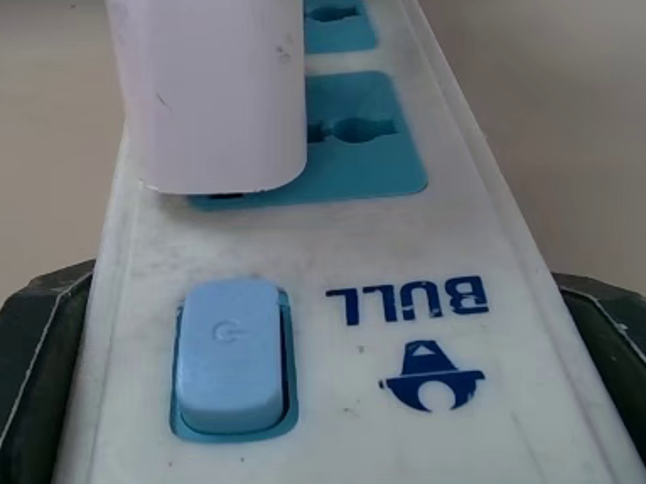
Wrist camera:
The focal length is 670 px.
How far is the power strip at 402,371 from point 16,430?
1.5 inches.
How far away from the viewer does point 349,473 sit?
2.5 inches.
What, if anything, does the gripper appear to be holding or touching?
A white power strip
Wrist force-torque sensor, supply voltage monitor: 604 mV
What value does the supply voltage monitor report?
604 mV
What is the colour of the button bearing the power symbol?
Light blue
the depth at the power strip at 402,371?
2.8 inches.
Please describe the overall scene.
A white power strip with blue socket panels extends away from the camera between two dark gripper fingers. A pale plug or adapter is inserted in one of the sockets, and a light blue switch sits near a dark blue brand name and logo that appear upside down. The background is a plain, beige-grey surface.
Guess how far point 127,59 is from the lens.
2.9 inches.
